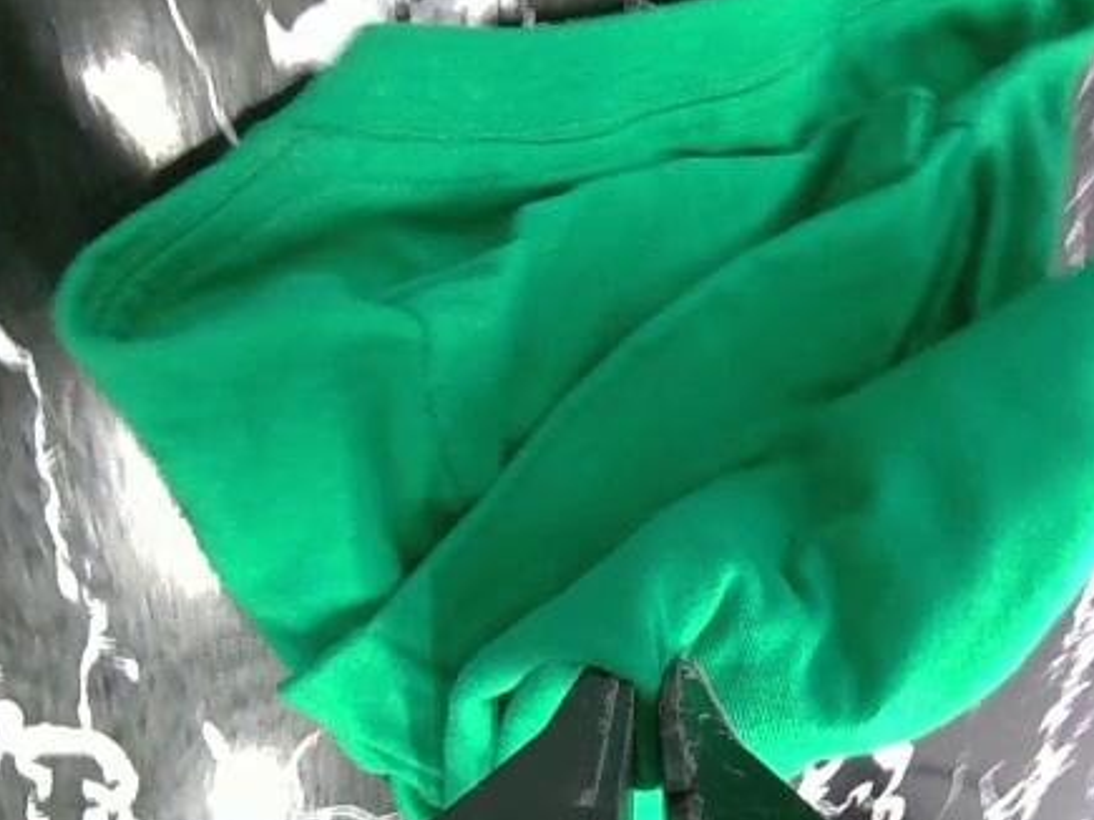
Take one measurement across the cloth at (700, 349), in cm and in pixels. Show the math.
Real span ~ 21.6 cm
Edge pixels: (265, 635), (1072, 105)
Span in the image = sqrt((1072 - 265)**2 + (635 - 105)**2) = 965 px
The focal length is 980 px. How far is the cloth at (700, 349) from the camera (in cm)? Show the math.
Distance from the camera = focal length * real span / span in the image = 980 * 21.6 / 965 = 21.9 cm
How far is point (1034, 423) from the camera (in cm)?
18.9
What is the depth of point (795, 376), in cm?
21.3
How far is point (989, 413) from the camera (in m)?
0.19
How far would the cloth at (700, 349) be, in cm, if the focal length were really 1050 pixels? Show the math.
Distance from the camera = focal length * real span / span in the image = 1050 * 21.6 / 965 = 23.5 cm
